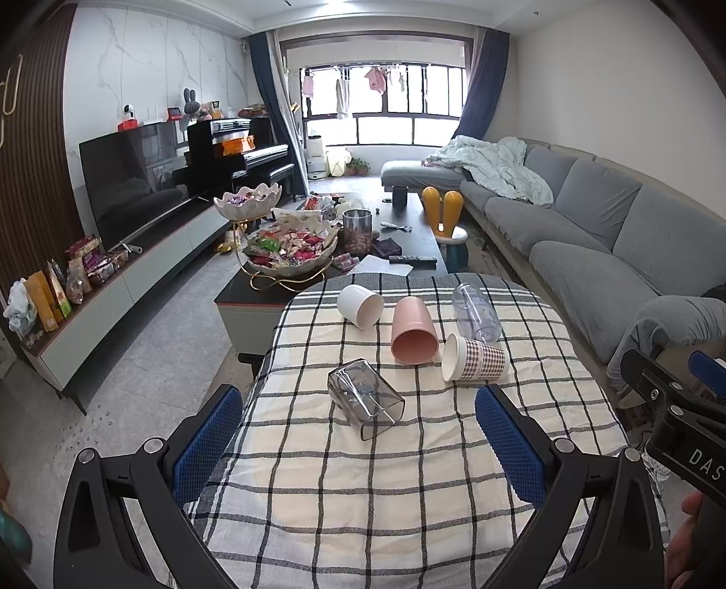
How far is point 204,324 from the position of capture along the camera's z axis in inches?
51.58

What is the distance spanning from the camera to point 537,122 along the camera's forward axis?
2.177 metres

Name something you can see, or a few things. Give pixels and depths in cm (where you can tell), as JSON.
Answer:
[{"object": "dark coffee table", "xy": [407, 224], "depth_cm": 124.5}, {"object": "grey sofa", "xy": [591, 224], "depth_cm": 127.0}, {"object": "white cup", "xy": [360, 306], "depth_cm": 47.4}, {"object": "checked tablecloth", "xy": [362, 499], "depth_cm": 25.9}, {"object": "smoky glass cup", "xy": [364, 399]}, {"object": "checked paper cup", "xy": [474, 358], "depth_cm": 37.0}]

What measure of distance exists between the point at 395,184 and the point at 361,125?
2.519m

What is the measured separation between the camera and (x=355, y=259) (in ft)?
2.947

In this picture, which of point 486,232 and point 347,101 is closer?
point 486,232

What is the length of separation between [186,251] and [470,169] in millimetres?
2313

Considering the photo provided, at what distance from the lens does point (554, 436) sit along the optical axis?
29.8cm

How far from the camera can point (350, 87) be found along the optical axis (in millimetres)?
3541

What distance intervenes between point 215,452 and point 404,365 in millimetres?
387

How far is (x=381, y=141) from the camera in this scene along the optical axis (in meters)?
4.327

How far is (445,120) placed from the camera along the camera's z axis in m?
3.992

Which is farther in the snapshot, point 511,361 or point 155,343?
point 155,343

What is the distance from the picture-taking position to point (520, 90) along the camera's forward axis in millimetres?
2320

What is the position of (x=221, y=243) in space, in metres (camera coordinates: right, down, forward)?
(-1.154, -0.428, 2.076)

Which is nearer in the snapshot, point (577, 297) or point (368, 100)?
point (577, 297)

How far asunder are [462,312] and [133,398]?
1.312 meters

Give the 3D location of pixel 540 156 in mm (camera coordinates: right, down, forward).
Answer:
(1576, -1243, 1925)
